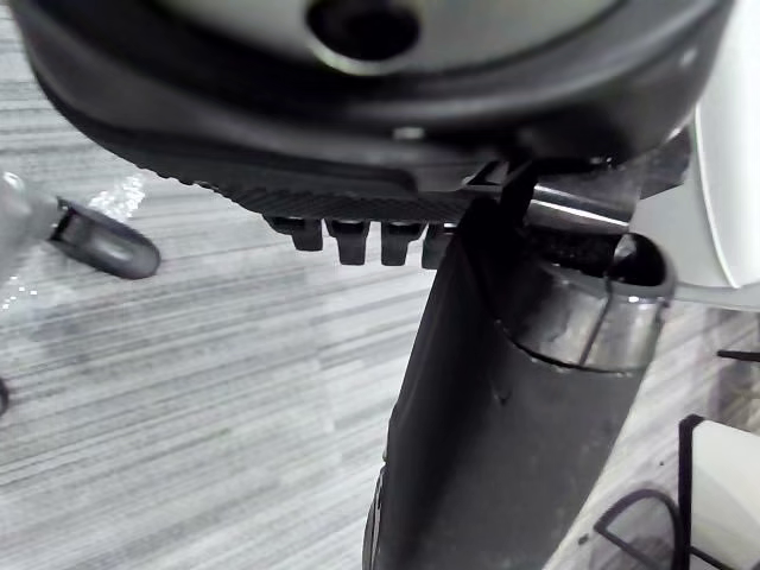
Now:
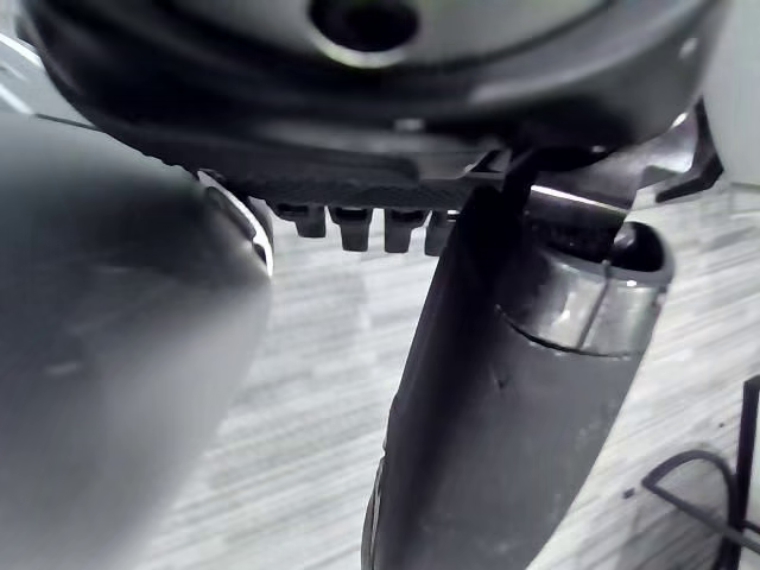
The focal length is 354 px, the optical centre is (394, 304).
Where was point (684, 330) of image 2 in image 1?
hidden
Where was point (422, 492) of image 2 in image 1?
on the gripper
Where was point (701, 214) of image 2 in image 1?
hidden
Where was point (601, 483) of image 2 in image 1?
hidden
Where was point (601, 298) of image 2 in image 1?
moved
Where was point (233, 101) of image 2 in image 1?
on the gripper
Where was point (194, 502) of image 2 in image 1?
out of view
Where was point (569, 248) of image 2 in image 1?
on the gripper
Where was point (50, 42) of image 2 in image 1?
on the gripper
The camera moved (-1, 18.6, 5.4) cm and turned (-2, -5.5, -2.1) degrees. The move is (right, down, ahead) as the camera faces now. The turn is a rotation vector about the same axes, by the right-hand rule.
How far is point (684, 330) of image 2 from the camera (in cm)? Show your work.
Same point in image 1: hidden, so can't triangulate
Depth by eye ≈ 105.9 cm
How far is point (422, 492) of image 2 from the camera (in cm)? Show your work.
Same point in image 1: it moves with the camera, so can't triangulate
Depth by eye ≈ 6.6 cm
